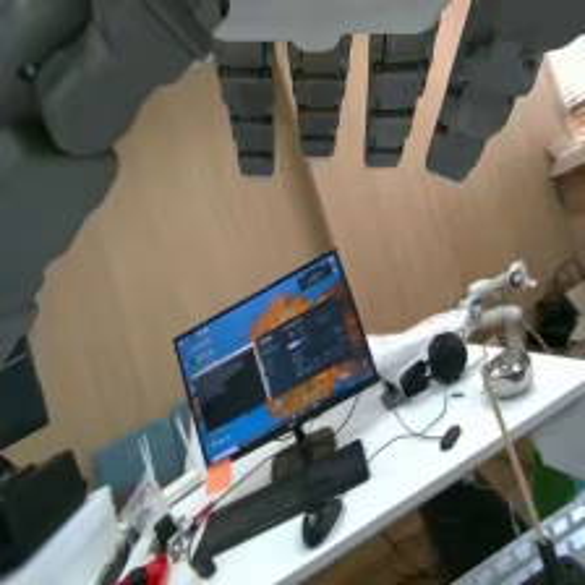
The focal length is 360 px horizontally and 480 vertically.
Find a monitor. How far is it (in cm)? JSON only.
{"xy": [270, 364], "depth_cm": 107.4}
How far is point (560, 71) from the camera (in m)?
3.216
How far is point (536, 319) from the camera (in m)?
2.990
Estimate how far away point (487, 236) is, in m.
3.002
